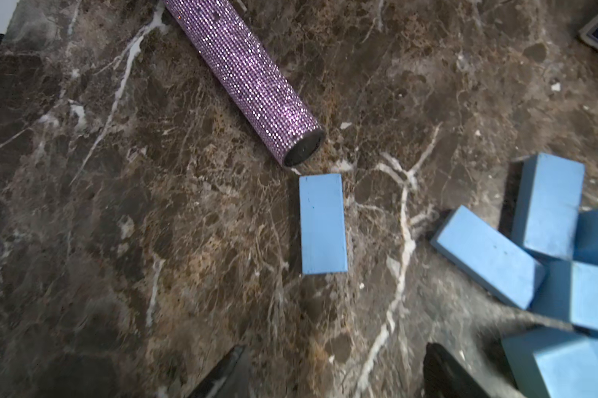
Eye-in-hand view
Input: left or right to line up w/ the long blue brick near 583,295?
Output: right
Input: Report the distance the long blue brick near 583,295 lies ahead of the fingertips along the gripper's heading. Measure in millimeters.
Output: 38
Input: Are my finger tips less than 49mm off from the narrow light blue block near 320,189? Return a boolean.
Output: false
